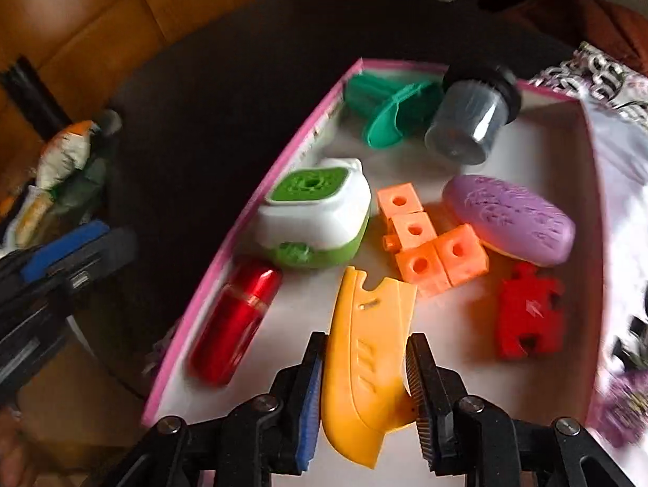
Input: Which direction, right or left from the camera's perspective, does the grey cup travel if someone pushes it directly toward the red bottle at pixel (237,320)?
A) right B) left
Output: B) left
Input: Were the red bottle at pixel (237,320) swapped with the grey cup, would the red bottle at pixel (237,320) move toward the right side of the frame?
A) no B) yes
Output: B) yes
Input: If pixels are streamed from the bottom row upward, does the grey cup arrive before the red bottle at pixel (237,320)?
A) no B) yes
Output: A) no
